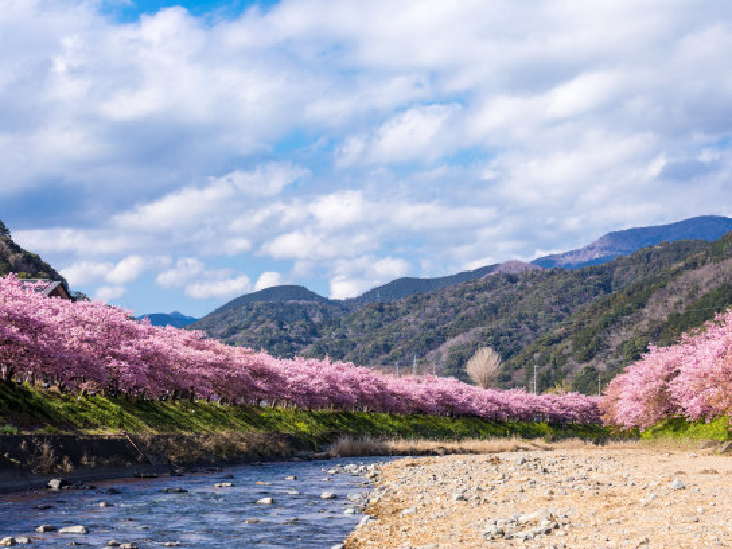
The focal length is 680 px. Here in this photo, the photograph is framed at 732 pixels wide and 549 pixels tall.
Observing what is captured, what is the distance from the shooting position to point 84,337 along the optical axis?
1329 inches

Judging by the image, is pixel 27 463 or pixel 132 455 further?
pixel 132 455

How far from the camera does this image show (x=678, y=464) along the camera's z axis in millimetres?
28466

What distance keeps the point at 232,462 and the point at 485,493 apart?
21688 millimetres

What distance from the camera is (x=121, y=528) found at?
55.7ft

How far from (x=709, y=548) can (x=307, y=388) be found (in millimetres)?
58602

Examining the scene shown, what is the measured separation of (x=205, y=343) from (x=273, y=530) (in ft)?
139

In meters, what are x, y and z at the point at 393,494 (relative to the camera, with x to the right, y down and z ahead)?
(1.02, 8.16, 25.22)

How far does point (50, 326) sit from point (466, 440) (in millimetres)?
47089

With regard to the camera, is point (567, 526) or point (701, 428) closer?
point (567, 526)

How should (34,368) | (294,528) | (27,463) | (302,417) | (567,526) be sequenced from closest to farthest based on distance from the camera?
(567,526) → (294,528) → (27,463) → (34,368) → (302,417)

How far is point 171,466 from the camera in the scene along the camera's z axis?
109 ft

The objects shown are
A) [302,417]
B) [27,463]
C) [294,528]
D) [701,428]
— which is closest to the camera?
[294,528]

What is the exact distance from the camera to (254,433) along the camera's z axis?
4672cm

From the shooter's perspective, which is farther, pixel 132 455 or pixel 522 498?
pixel 132 455

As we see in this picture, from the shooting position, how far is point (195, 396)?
59115 millimetres

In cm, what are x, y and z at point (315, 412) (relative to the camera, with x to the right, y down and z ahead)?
(-525, 1437, 7097)

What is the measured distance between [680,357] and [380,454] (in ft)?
81.5

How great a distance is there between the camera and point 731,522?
1213cm

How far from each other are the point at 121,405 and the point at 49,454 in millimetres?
16056

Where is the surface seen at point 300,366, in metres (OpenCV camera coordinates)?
(-7.00, 9.90, 73.18)

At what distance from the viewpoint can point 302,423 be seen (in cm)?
6247

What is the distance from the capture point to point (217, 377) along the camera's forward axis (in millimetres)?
51904
